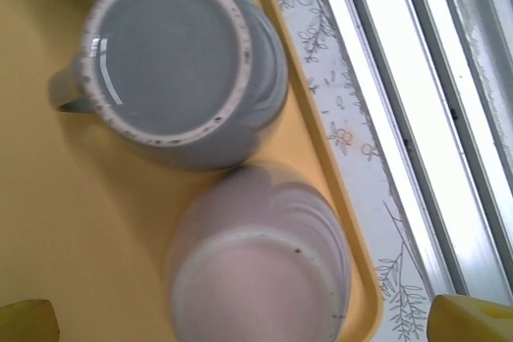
Should the gripper move to the right or to the left in order to pull away from the speckled grey mug at [172, 57]?
a. left
b. right
Answer: b
Is the Euclidean distance from the gripper fingertips to the pale pink ceramic mug at [256, 303] at most 3.5cm?
a. Yes
b. No
Answer: a
If you start at the speckled grey mug at [172, 57] and move toward the pale pink ceramic mug at [256, 303] in the picture, do you go down or up?
a. up
b. down
Answer: b
